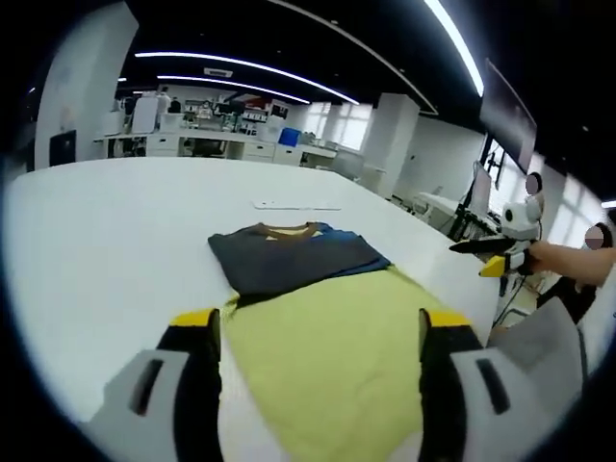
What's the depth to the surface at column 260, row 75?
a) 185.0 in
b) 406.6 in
a)
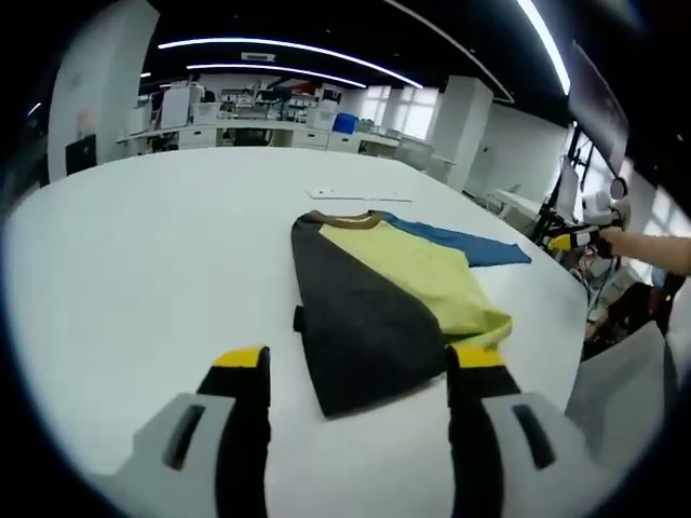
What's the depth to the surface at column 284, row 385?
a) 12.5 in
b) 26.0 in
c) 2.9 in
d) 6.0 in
d)
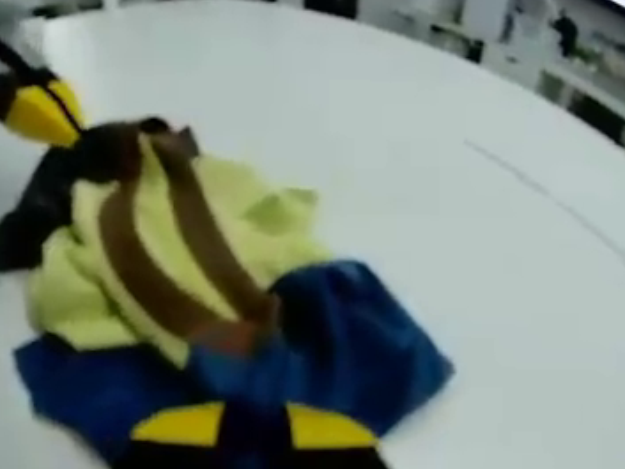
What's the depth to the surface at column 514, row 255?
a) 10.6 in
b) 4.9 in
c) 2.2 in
a)
